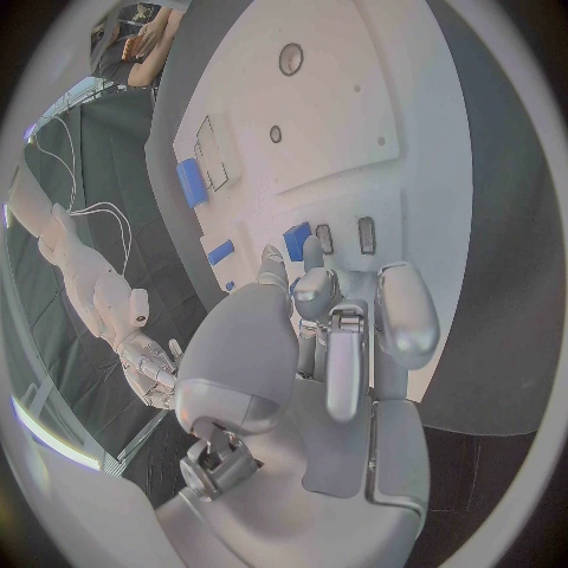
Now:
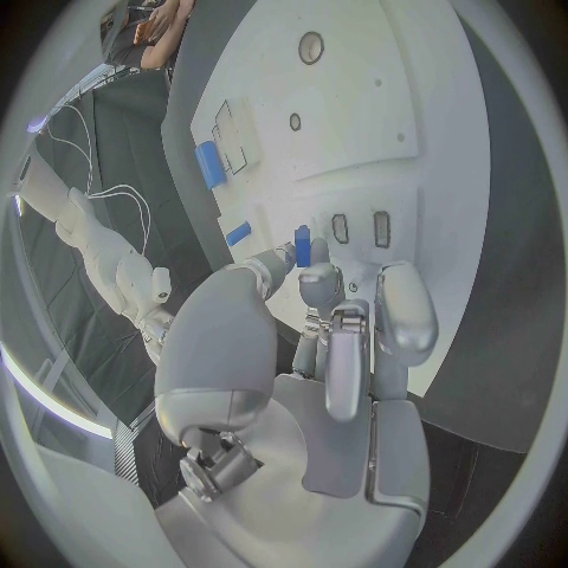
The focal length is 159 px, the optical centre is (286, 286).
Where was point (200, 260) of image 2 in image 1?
[184, 283]
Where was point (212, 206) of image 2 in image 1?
[194, 225]
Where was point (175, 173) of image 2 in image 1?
[158, 193]
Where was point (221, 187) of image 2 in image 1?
[203, 205]
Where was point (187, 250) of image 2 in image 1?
[170, 272]
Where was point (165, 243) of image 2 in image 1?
[148, 265]
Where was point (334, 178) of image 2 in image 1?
[316, 188]
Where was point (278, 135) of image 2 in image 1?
[259, 149]
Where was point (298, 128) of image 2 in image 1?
[279, 140]
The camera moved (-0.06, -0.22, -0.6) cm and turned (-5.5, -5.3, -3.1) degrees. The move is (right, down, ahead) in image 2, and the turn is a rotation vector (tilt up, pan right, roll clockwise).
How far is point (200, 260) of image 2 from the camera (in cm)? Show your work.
Match in image 1: (184, 283)
Lens distortion: too large to triangulate
Depth by eye ≈ 107.1 cm
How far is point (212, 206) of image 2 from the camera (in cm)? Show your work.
Match in image 1: (194, 225)
Lens distortion: too large to triangulate
Depth by eye ≈ 33.6 cm
